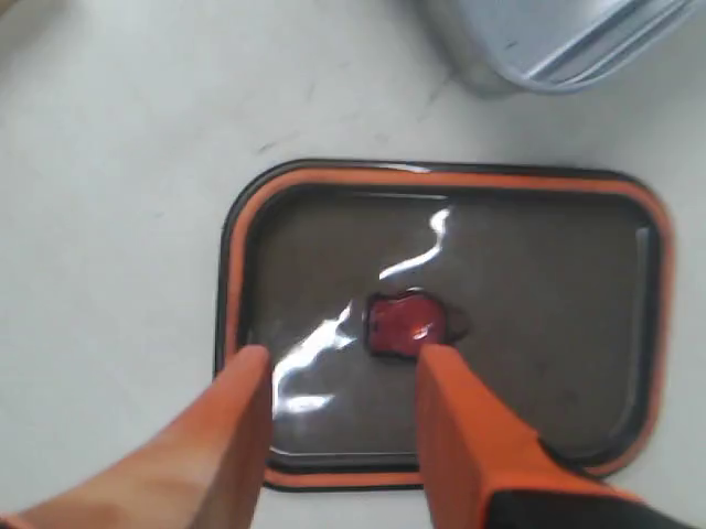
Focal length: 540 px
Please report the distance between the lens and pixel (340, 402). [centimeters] The camera is 25.9 cm from pixel (340, 402).
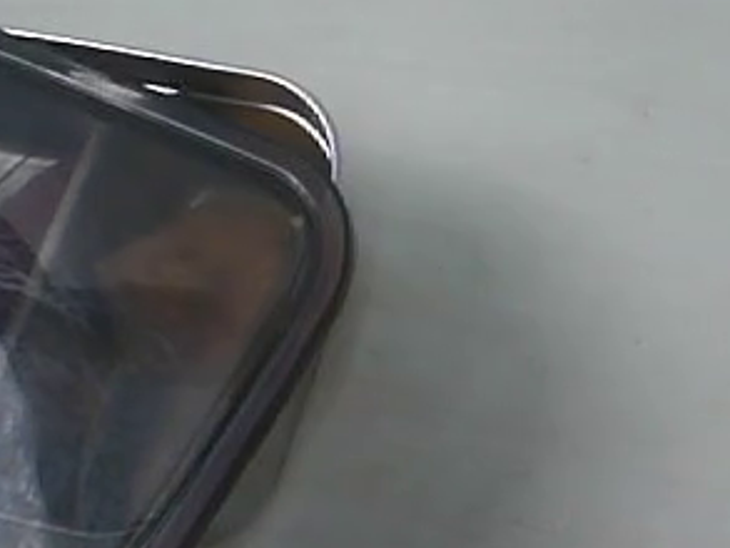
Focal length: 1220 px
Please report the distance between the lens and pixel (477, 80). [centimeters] The camera is 43.1 cm from pixel (477, 80).
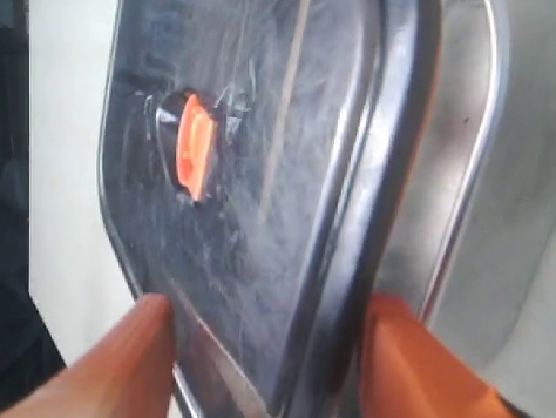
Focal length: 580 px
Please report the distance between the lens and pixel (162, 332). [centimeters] The camera is 10.5 cm from pixel (162, 332).
